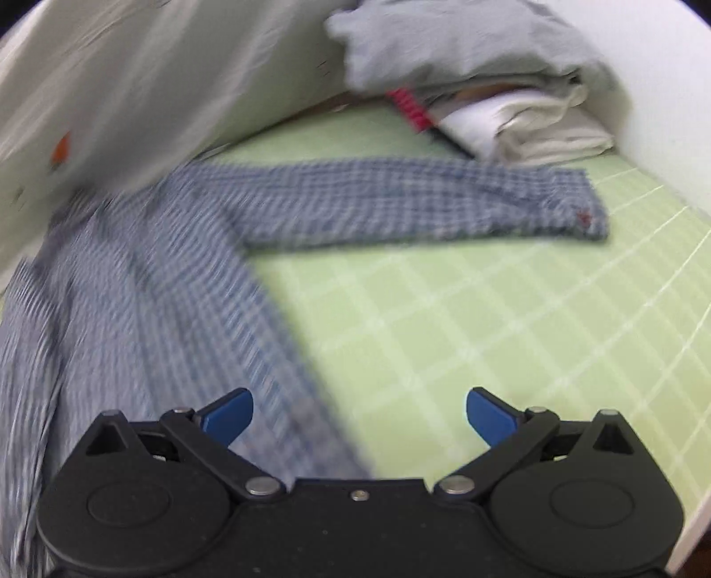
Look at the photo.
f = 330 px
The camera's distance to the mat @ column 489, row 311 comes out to 0.193 m.
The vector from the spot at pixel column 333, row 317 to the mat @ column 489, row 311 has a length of 0.097 m.
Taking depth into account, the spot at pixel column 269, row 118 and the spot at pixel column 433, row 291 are 0.416 m apart.
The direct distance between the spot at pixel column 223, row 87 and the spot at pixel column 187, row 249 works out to 0.274 m.
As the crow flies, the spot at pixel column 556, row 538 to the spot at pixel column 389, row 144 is 0.407 m.
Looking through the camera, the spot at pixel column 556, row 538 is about 0.037 m away.
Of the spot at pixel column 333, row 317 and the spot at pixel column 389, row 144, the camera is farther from the spot at pixel column 389, row 144.
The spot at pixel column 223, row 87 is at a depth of 0.354 m.
